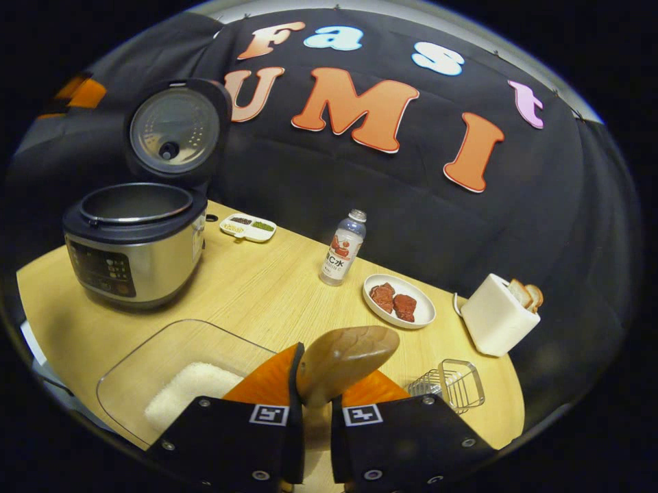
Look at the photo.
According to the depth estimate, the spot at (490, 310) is 44.2 cm from the camera.
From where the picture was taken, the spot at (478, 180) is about 59.9 cm away.
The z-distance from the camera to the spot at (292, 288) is 47.7 cm.
